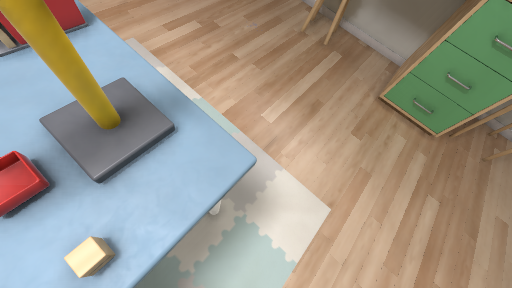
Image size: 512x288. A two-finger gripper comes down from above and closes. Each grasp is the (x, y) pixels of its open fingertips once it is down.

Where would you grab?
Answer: [[75, 239], [112, 276]]

